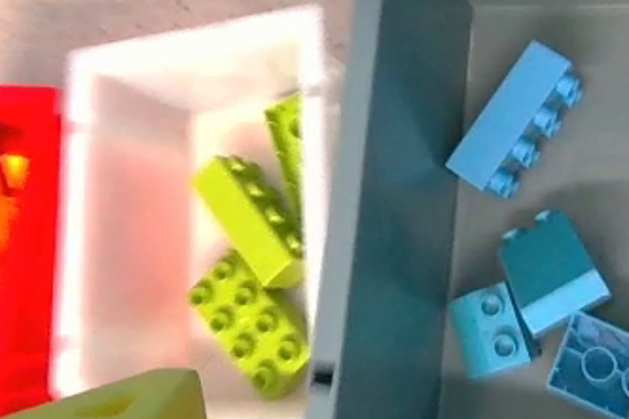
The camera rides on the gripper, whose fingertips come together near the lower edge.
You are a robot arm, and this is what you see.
Question: side-to-side offset of the white bin seen at (x=107, y=234) from fingertips
Use a full sentence.
Answer: Taken left-right from the claw, the white bin seen at (x=107, y=234) is located 13.0 cm to the left.

Question: Report fingertip-to-grey bin seen at (x=391, y=198) range. Use a full sentence.
Answer: From the fingertips, the distance to the grey bin seen at (x=391, y=198) comes to 16.1 cm.

Question: How far in front of the tool tip does the white bin seen at (x=107, y=234) sit along the approach axis, ignoring sideways offset? Use a full sentence.
Answer: Moving straight along its axis, the tool tip reaches the level of the white bin seen at (x=107, y=234) after 19.5 cm.

